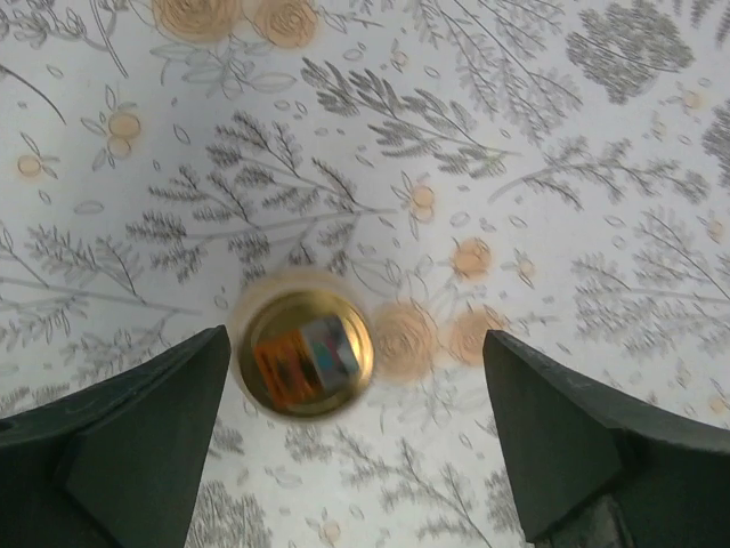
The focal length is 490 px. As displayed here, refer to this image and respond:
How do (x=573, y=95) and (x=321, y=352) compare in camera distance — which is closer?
(x=321, y=352)

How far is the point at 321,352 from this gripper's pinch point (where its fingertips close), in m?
0.02

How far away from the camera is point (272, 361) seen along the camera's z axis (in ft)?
0.53

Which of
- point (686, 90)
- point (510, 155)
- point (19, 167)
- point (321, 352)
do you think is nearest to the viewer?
point (321, 352)

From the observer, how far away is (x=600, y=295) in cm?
25.6

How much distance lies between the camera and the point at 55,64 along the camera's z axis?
0.685 ft

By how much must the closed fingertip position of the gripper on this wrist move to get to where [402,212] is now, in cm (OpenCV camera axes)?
(2.1, -5.0, 8.8)

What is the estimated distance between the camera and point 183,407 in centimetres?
11.3

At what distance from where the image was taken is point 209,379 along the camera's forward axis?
0.434 ft

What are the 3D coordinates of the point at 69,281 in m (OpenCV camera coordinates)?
(-0.127, 0.003, 0.208)

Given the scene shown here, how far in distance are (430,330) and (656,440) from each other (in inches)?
6.72

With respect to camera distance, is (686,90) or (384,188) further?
(686,90)

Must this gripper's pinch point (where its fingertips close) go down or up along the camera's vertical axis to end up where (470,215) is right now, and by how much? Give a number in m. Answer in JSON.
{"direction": "up", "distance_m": 0.049}

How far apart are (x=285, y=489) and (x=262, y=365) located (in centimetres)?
9.4

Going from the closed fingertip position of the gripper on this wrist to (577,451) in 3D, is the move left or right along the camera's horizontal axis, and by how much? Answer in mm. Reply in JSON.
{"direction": "right", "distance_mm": 41}

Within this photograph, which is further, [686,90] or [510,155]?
[686,90]

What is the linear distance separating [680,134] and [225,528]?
307 mm

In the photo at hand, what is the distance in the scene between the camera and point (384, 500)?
23.3 cm

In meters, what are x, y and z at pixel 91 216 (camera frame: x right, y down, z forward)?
(-0.118, -0.025, 0.210)

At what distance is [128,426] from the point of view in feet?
0.28

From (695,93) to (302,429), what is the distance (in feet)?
0.90

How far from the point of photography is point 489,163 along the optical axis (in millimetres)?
246

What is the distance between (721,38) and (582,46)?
0.09 m

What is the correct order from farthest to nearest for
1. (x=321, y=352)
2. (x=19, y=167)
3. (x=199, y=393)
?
1. (x=19, y=167)
2. (x=321, y=352)
3. (x=199, y=393)

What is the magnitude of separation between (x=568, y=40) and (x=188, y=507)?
270 millimetres

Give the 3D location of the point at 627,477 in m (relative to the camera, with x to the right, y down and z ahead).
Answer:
(0.039, 0.030, 0.071)

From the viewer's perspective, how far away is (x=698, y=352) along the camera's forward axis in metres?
0.27
